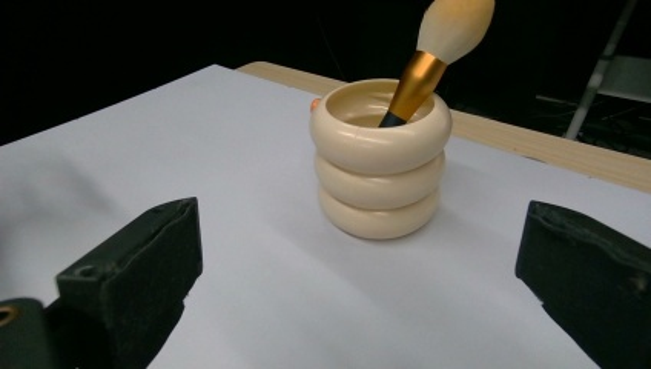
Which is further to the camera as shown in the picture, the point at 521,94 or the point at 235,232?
the point at 521,94

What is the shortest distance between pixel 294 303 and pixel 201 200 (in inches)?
5.92

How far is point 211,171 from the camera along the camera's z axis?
1.171 ft

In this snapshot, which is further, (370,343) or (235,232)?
(235,232)

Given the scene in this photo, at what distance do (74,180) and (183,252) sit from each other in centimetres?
37.9

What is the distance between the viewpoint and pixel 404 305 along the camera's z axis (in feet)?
0.716

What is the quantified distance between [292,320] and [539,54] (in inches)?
50.90

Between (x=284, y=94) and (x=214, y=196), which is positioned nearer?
(x=214, y=196)

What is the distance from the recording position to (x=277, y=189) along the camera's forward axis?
0.322 m

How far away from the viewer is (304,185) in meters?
0.323

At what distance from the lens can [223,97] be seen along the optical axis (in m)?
0.502

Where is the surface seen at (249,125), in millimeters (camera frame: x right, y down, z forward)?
(-96, -77, 427)

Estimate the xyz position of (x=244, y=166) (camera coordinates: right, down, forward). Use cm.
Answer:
(-8.5, -2.0, 35.6)

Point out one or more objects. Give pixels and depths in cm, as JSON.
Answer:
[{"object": "makeup brush", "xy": [444, 48], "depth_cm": 21.8}]

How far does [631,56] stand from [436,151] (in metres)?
1.356

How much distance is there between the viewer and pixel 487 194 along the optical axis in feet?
0.950

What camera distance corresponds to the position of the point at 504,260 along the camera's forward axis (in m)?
0.236

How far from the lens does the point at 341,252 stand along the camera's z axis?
0.256 metres
